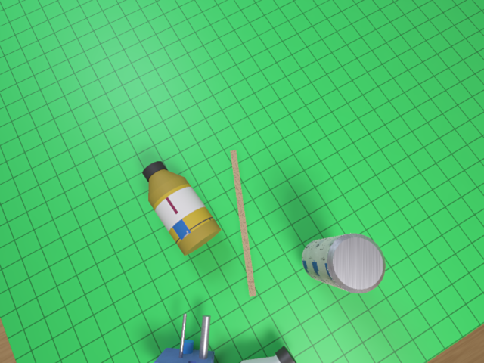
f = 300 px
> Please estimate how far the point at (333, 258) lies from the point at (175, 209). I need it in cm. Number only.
18.9
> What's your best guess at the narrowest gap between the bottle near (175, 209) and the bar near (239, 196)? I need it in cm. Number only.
2.9
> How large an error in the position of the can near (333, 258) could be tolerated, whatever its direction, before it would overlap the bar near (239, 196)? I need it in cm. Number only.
6.6
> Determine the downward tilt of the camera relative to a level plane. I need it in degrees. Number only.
77
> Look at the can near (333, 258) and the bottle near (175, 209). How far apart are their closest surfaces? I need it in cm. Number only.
11.0
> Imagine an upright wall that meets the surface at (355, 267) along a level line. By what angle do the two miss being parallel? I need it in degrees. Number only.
90
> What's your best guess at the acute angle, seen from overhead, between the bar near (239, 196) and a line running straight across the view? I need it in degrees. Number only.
82
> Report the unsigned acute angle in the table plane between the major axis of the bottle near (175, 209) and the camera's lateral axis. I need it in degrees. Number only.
54
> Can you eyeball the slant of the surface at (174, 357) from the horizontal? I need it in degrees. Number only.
90
